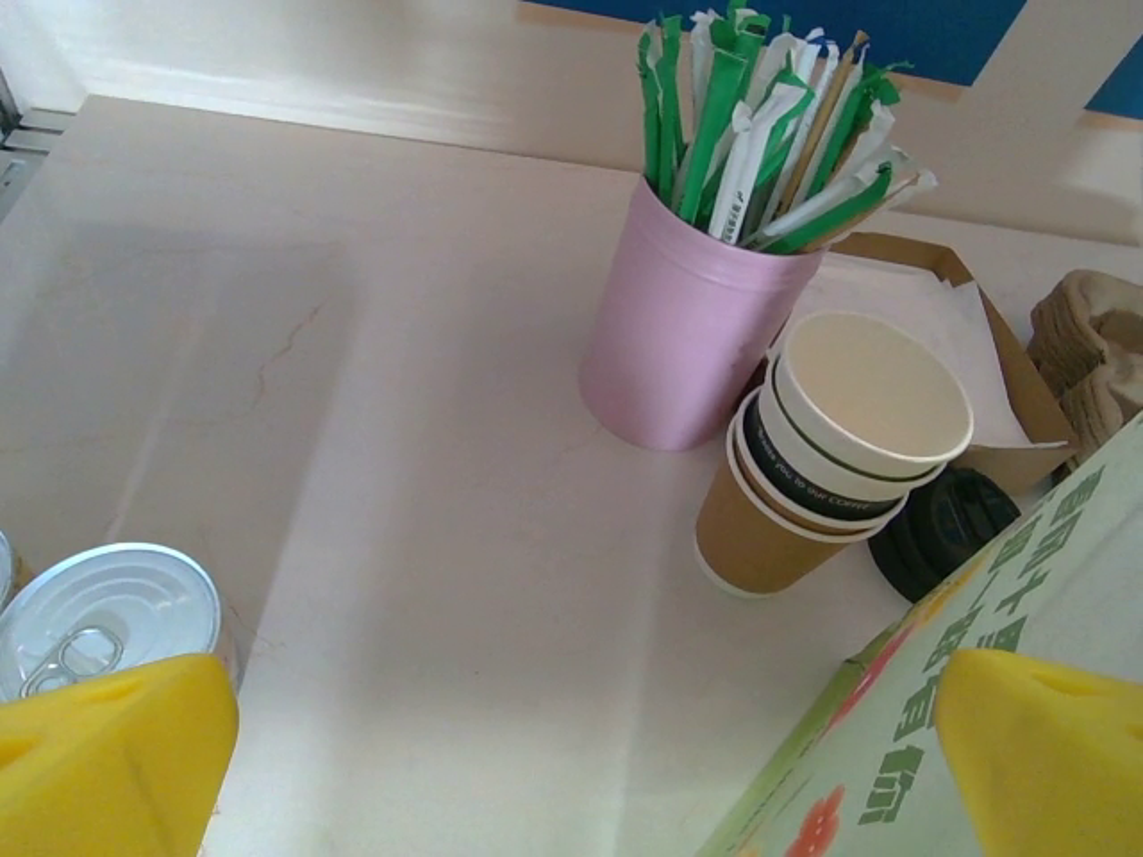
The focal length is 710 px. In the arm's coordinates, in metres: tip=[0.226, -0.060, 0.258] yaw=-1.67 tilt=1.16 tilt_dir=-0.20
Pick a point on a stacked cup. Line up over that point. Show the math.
Stacked cup: pixel (813, 468)
Spot straight below the gripper: below the image
Error right in the image ≈ 0.128 m
Error up in the image ≈ 0.142 m
Image right, in the arm's axes = (cos(yaw), sin(yaw)) = (cos(-1.67), sin(-1.67)) = (-0.099, -0.995)
Image up, in the arm's axes = (-sin(yaw), cos(yaw)) = (0.995, -0.099)
Move = error right × image right + error up × image up = 0.128 × (-0.099, -0.995) + 0.142 × (0.995, -0.099) = (0.129, -0.141) m
Goal = tip + move = (0.226, -0.060) + (0.129, -0.141) = (0.355, -0.201) m
Distance to move = √(0.129² + (-0.141)²) = 0.191 m
Already lined up (within 0.02 m)? 0.191 ≥ 0.02, so no
